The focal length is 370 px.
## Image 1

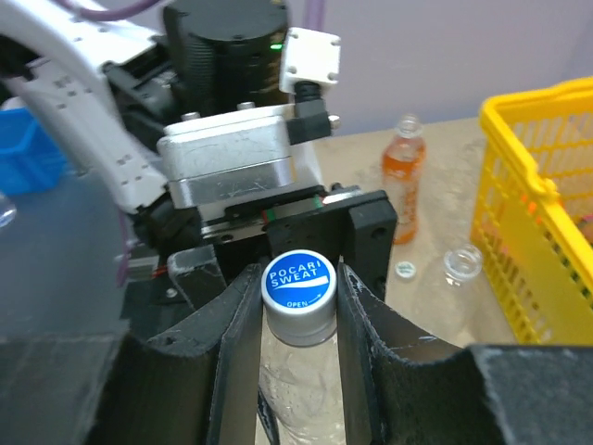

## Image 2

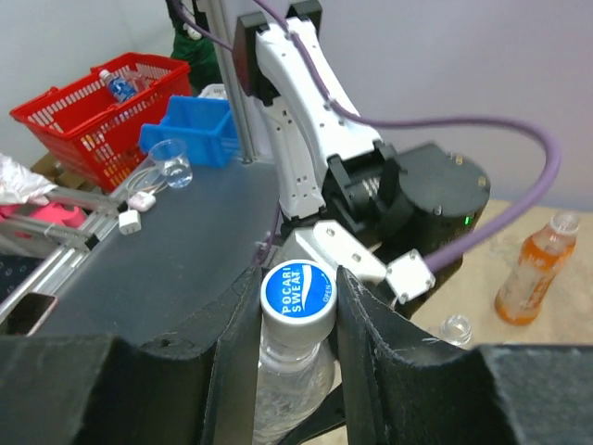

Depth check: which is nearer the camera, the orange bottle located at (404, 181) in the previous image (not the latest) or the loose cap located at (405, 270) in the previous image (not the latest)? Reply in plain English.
The orange bottle sits closer.
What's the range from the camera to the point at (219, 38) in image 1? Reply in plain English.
Maybe 0.165 metres.
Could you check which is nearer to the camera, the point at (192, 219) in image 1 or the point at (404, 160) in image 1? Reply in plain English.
It's the point at (404, 160) in image 1.
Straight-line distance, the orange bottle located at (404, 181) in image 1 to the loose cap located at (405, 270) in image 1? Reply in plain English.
Roughly 0.150 metres.
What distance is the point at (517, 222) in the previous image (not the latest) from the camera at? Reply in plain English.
0.400 metres or so.
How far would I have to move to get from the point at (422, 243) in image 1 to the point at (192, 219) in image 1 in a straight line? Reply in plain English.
The distance is about 0.373 metres.
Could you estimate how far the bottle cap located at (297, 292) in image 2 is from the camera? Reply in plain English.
It's about 0.132 metres away.
